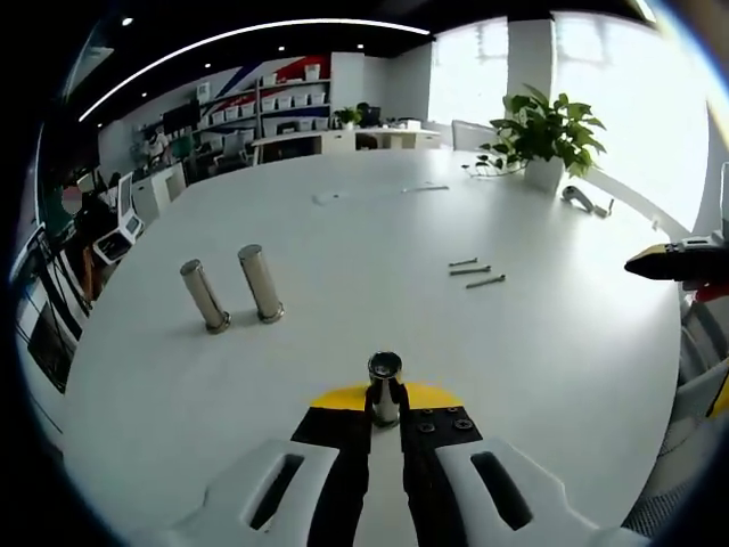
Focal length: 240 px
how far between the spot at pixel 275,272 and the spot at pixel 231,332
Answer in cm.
8.6 cm.
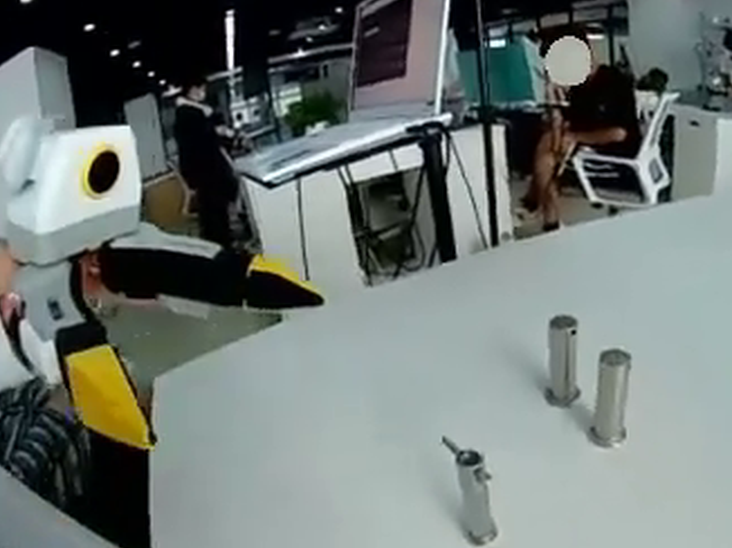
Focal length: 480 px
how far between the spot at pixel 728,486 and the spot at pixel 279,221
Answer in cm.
199.6 cm.
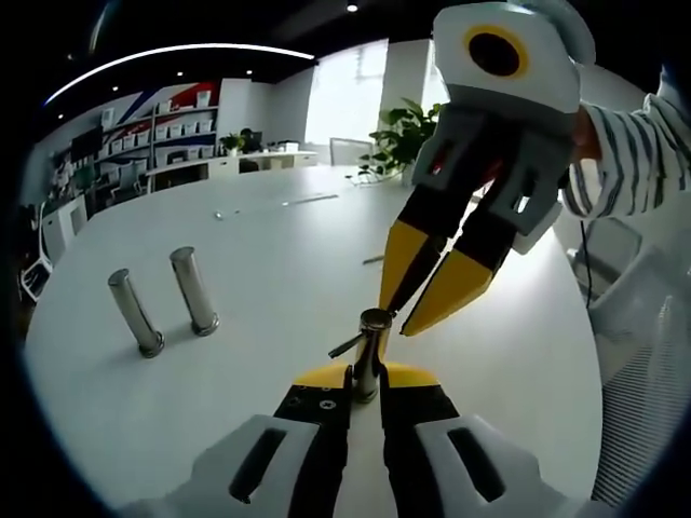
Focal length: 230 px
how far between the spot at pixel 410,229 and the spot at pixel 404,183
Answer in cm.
79.3 cm.
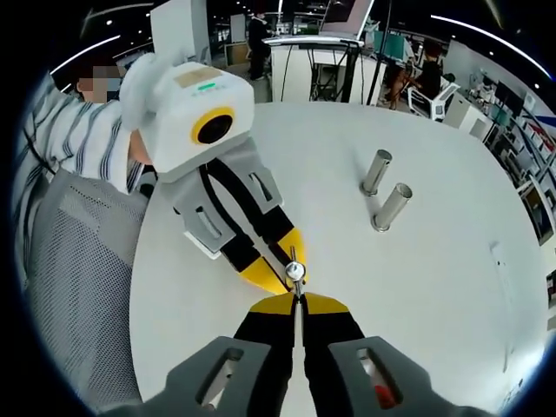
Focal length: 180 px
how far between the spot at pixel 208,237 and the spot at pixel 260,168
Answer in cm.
6.8 cm.
